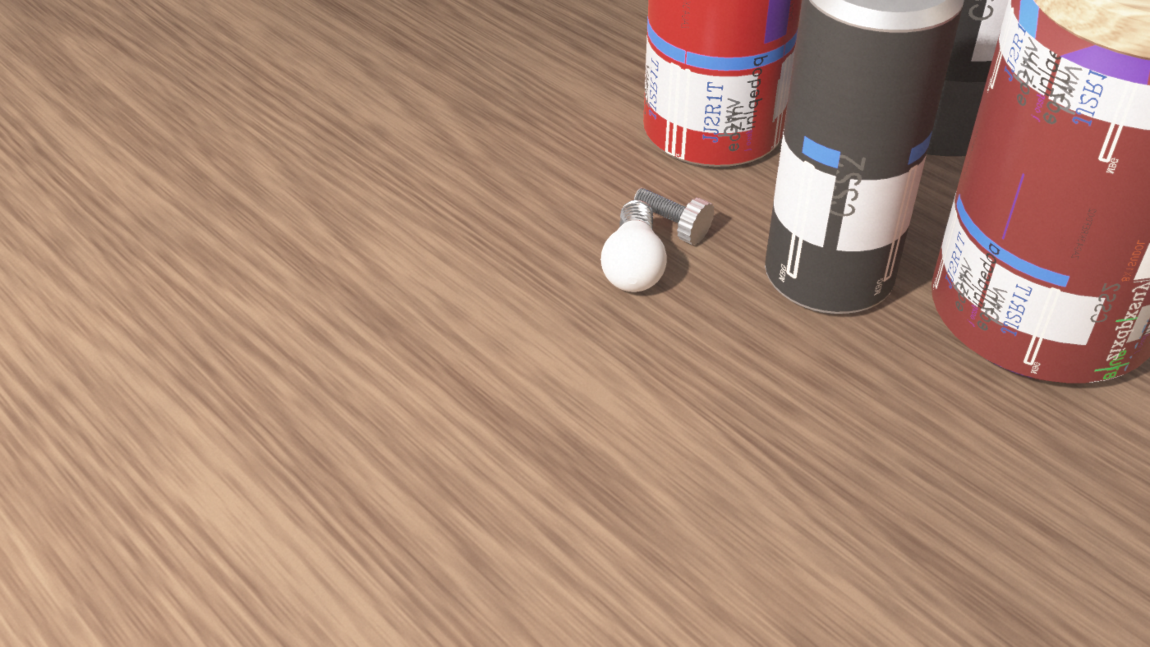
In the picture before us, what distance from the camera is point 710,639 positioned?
37.3 cm

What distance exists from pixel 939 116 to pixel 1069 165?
16.2cm

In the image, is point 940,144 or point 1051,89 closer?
point 1051,89

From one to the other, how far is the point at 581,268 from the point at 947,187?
0.569ft

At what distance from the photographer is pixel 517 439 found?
0.432 meters

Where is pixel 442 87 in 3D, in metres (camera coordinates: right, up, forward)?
(-0.066, 0.118, 0.598)

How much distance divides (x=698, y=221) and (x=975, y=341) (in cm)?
12.1

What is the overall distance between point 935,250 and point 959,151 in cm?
7.1

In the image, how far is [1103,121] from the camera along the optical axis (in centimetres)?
37.0

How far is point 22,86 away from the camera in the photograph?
1.967ft

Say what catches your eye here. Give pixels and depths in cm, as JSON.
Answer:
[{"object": "bulb", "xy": [634, 250], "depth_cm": 47.0}]

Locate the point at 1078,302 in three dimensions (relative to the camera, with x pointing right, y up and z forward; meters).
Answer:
(0.175, 0.007, 0.416)

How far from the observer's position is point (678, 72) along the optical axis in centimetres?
51.7

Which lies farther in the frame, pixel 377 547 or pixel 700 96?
pixel 700 96

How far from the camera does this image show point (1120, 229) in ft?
1.287

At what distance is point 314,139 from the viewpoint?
1.856 feet

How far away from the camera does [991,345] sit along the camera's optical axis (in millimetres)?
446

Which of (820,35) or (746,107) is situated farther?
(746,107)
